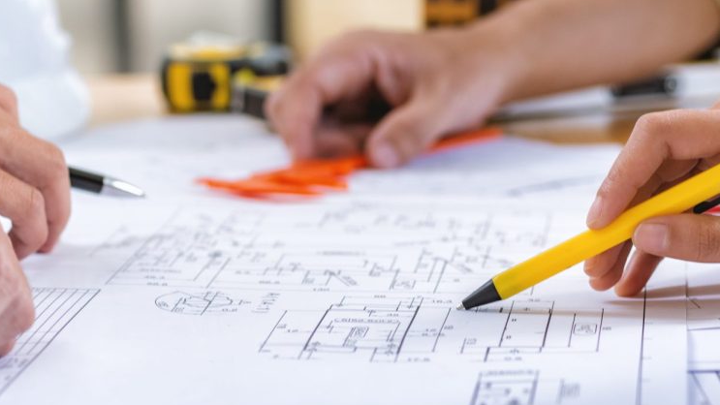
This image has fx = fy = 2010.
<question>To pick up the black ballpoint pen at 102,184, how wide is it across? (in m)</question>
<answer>0.008 m</answer>
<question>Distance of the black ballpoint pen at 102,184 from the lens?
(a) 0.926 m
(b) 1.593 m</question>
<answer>a</answer>
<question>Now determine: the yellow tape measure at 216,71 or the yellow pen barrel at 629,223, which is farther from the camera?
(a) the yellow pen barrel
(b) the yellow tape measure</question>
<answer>b</answer>
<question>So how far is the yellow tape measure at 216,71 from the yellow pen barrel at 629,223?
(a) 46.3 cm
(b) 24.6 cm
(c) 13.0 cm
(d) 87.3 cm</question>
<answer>a</answer>
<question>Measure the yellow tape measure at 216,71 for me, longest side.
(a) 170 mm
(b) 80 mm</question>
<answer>b</answer>
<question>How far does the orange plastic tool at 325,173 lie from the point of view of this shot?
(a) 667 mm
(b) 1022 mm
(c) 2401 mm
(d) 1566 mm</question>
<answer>b</answer>
